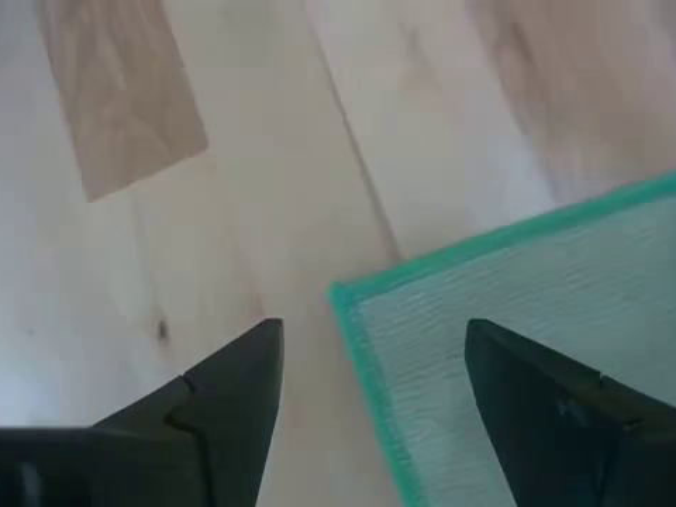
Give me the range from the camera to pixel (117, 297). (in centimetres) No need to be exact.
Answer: Its depth is about 14 centimetres.
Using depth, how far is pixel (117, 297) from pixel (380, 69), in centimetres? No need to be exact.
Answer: ~11 centimetres
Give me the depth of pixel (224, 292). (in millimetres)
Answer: 138 millimetres, roughly.
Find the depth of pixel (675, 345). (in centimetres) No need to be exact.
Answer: Its depth is about 12 centimetres.
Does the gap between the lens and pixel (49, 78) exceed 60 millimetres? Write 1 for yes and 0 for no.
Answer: 1
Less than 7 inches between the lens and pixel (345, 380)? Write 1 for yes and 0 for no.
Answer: 1
